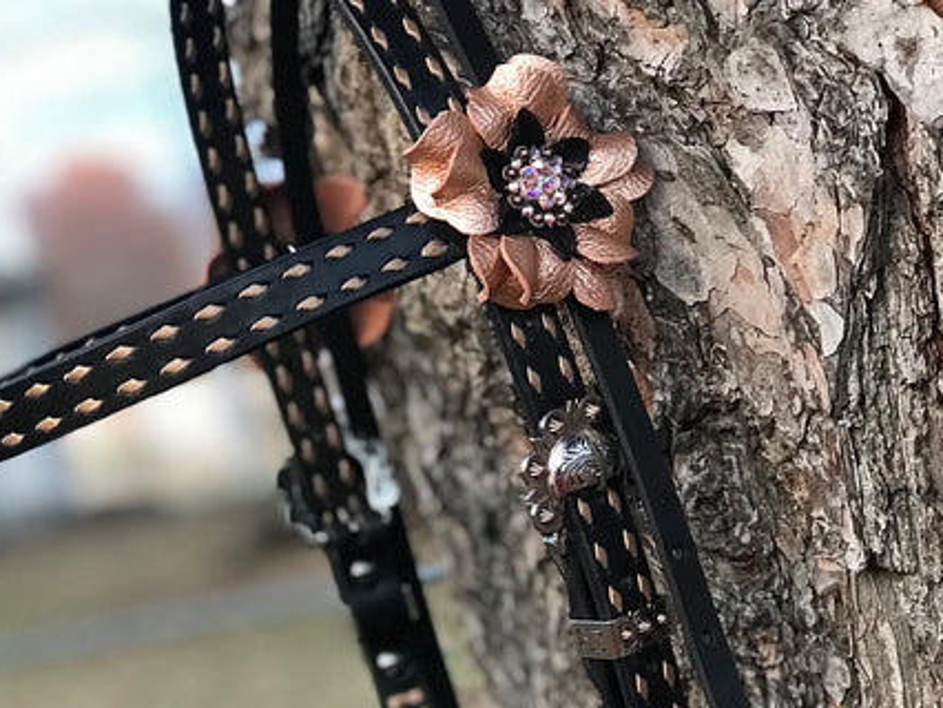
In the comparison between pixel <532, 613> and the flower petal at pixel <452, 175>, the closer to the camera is the flower petal at pixel <452, 175>.
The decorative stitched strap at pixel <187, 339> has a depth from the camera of 74.3 cm.
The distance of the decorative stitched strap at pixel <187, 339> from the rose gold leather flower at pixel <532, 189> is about 12.7 cm.
